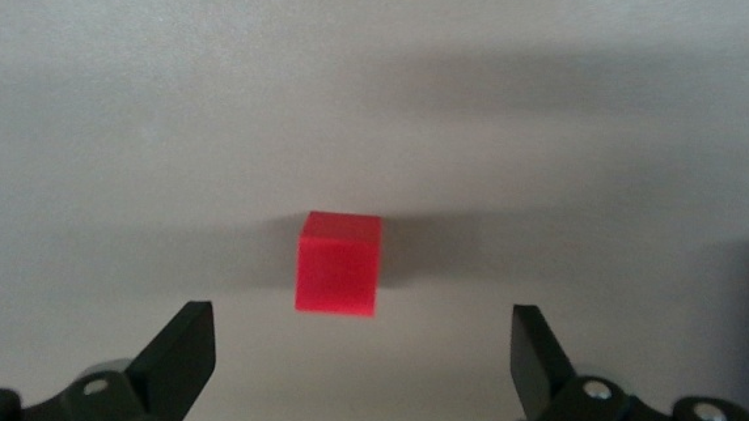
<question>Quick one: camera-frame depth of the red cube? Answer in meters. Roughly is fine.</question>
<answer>around 0.19 meters</answer>
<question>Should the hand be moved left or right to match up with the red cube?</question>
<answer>left</answer>
